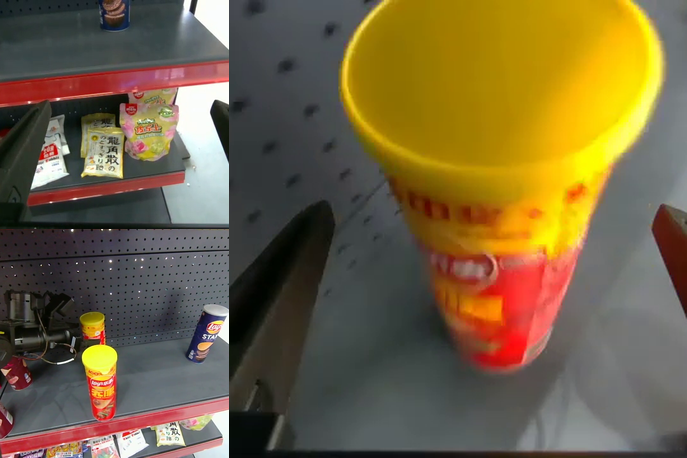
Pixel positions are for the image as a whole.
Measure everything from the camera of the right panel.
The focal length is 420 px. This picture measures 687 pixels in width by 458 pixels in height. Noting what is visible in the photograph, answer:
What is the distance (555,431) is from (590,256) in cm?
11.3

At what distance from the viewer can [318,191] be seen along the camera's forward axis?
0.739ft

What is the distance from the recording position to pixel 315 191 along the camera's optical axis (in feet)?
0.73

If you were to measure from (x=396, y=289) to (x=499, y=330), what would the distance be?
138 millimetres

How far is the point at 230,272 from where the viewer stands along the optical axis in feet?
0.67

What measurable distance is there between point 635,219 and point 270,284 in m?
0.26

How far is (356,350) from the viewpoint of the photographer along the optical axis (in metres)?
0.26

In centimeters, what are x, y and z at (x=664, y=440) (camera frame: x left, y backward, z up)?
(-11.1, -21.5, -11.3)

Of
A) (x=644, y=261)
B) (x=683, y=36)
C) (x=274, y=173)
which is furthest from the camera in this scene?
(x=683, y=36)

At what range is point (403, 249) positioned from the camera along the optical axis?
0.974 ft

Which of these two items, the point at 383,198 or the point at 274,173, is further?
the point at 383,198

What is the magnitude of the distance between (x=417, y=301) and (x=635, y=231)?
156mm

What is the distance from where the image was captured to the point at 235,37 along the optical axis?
153mm

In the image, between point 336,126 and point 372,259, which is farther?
point 372,259

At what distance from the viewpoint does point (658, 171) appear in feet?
1.00

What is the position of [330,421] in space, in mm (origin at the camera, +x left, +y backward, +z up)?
(75, -242, -114)

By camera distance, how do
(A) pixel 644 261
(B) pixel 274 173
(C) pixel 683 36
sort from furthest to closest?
(C) pixel 683 36
(A) pixel 644 261
(B) pixel 274 173

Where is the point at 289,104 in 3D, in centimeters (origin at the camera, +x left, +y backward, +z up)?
(7.5, -18.6, 5.5)

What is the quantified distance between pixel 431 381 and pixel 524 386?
5.5cm

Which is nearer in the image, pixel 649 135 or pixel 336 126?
pixel 336 126

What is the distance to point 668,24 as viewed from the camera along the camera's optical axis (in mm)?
391

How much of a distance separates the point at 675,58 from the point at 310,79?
326 millimetres

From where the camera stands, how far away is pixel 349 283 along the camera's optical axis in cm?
28.6
